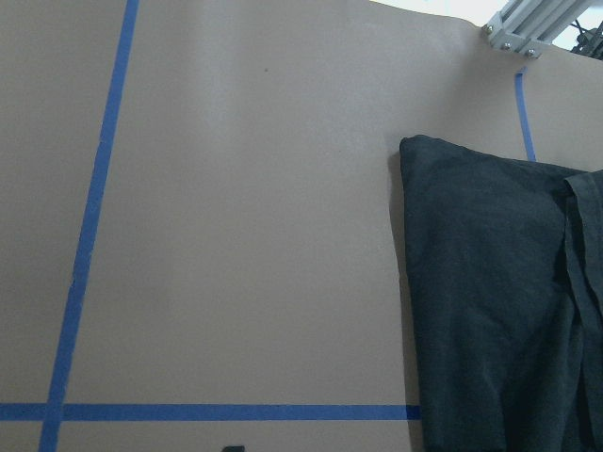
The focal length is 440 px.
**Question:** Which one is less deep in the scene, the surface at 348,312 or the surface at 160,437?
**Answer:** surface at 160,437

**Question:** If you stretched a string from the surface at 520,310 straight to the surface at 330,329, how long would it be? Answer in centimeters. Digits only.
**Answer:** 17.1

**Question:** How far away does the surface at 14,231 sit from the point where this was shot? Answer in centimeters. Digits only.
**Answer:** 29.3

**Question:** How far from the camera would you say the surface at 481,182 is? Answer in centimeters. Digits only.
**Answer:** 41.3

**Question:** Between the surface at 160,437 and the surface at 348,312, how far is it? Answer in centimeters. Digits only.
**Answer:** 15.5

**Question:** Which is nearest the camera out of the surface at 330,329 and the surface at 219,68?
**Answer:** surface at 330,329

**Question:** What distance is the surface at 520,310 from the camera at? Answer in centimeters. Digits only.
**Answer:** 37.3

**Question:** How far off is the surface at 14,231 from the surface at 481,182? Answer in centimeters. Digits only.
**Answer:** 38.4

